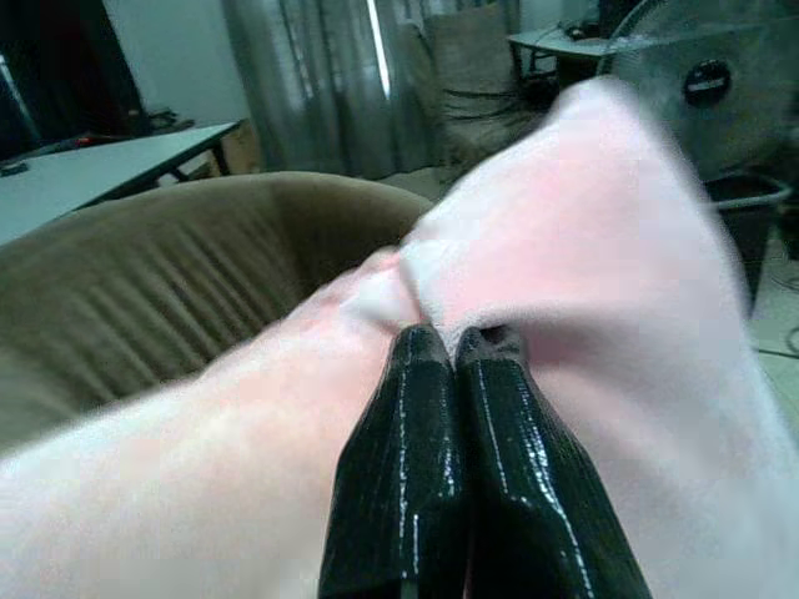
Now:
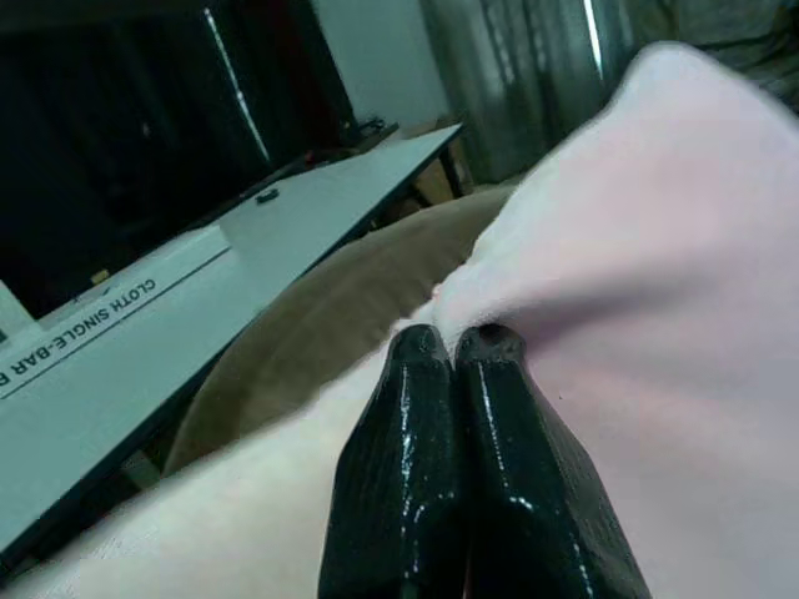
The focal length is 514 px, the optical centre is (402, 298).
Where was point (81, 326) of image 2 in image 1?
out of view
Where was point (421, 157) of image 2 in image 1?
[185, 146]
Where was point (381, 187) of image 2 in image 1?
[136, 168]
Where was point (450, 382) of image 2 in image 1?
on the gripper
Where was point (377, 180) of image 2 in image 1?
[137, 162]
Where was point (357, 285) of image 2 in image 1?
[77, 243]
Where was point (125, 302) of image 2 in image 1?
out of view
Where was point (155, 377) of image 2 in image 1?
out of view
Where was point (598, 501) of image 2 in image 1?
on the gripper
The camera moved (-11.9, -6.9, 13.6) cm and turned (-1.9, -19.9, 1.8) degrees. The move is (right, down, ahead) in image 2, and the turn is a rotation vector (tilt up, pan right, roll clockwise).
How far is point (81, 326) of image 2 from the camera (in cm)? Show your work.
Same point in image 1: out of view, so can't triangulate
Estimated depth ~ 84.2 cm
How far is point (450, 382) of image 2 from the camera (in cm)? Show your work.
Same point in image 1: it moves with the camera, so can't triangulate
Estimated depth ~ 7.5 cm
